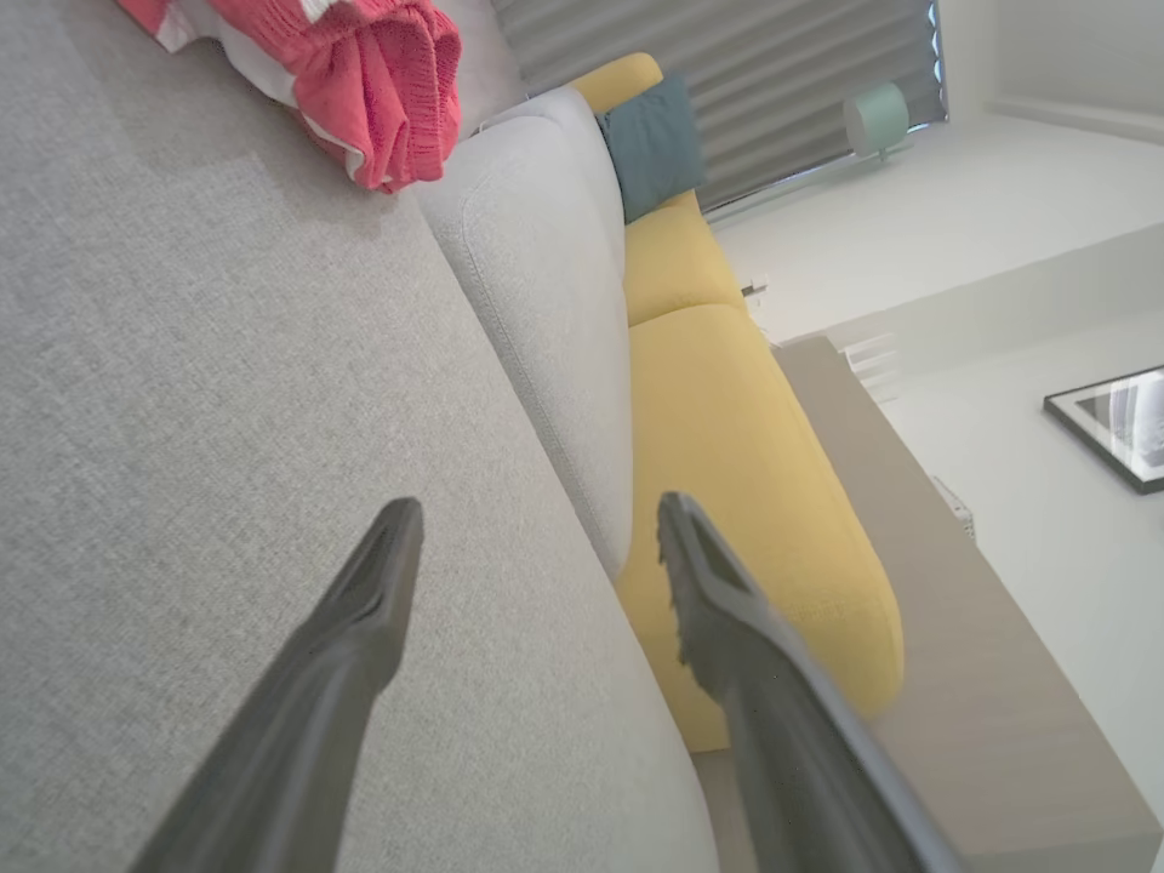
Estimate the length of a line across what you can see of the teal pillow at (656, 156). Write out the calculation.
Physical span ≈ 44.0 cm
Edge pixels: (639, 94), (668, 199)
Span in the image = sqrt((668 - 639)^2 + (199 - 94)^2) = 109 px
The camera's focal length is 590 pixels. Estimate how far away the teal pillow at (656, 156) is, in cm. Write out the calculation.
Distance = focal length * physical span / span in the image = 590 * 44.0 / 109 = 238.2 cm
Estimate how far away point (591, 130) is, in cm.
211.2
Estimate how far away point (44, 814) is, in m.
0.12
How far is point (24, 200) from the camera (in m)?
0.15
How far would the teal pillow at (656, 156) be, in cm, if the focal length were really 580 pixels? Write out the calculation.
Distance = focal length * physical span / span in the image = 580 * 44.0 / 109 = 234.1 cm
